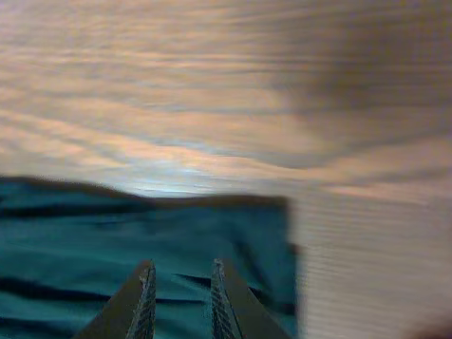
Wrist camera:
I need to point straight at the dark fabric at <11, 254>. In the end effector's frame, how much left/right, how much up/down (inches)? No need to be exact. Move the gripper 6 in left and 4 in down.
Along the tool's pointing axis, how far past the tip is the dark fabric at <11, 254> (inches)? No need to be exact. Approx. 5 in.
